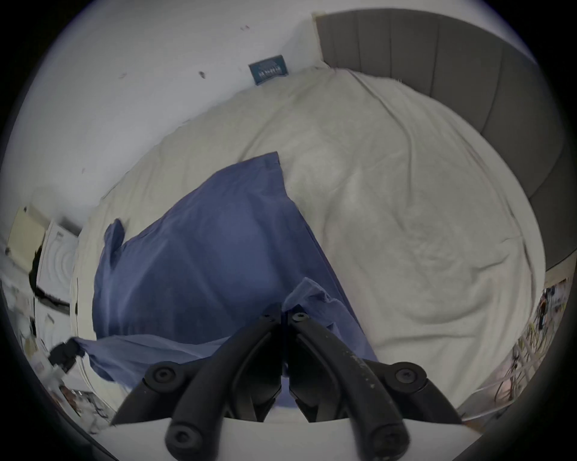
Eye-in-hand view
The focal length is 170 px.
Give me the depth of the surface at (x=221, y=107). 550 mm from the camera.
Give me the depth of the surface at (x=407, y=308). 145 mm from the camera.
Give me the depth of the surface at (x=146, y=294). 219 mm from the camera.
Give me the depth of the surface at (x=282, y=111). 353 mm from the camera.
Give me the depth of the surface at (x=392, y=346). 132 mm from the camera.
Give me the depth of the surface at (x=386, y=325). 145 mm from the camera.
